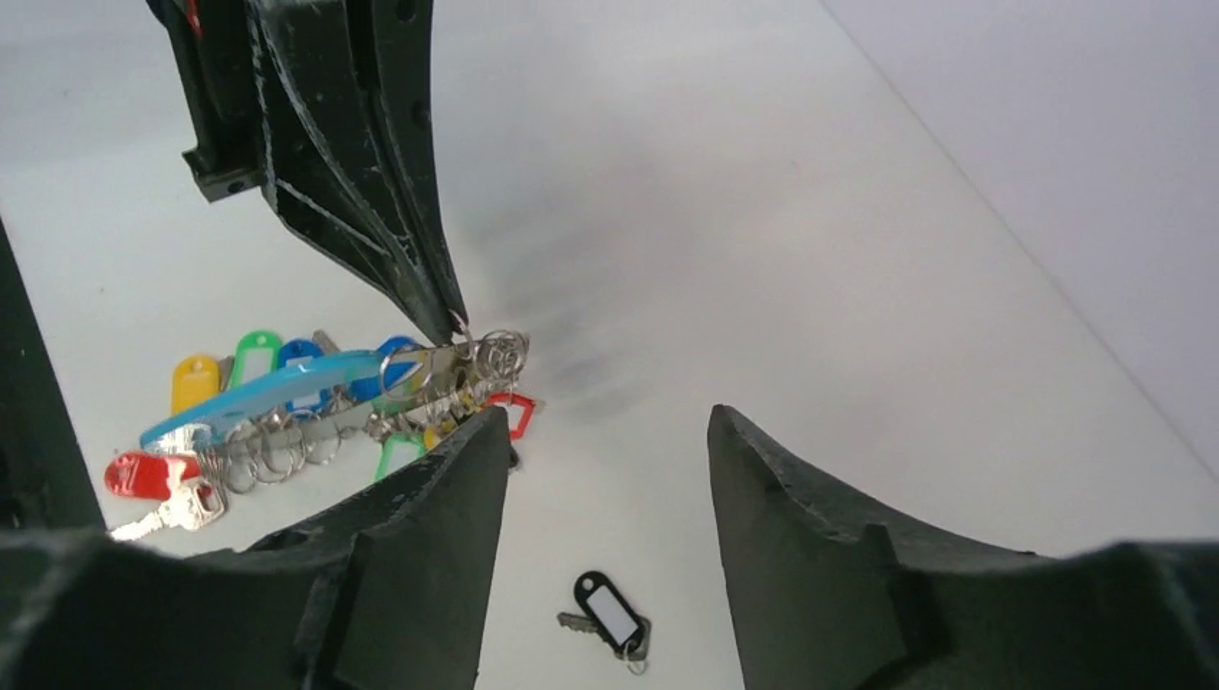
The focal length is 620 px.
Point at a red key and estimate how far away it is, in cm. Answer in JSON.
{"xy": [145, 475], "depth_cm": 31.0}
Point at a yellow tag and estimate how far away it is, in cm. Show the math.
Position in the image: (196, 373)
Edge pixels: (173, 384), (219, 384)
Size in pixels = 219 - 173 = 46 px
True size ≈ 2.4 cm
Distance = focal length * true size / size in pixels = 620 * 2.4 / 46 = 32.3 cm
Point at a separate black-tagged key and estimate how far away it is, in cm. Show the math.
Position in the image: (603, 604)
Edge pixels: (579, 577), (639, 649)
Size in pixels = sqrt((639 - 579)^2 + (649 - 577)^2) = 94 px
True size ≈ 5.0 cm
Distance = focal length * true size / size in pixels = 620 * 5.0 / 94 = 33.0 cm
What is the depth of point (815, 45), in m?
0.614
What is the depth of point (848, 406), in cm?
44.5
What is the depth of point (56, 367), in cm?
32.1
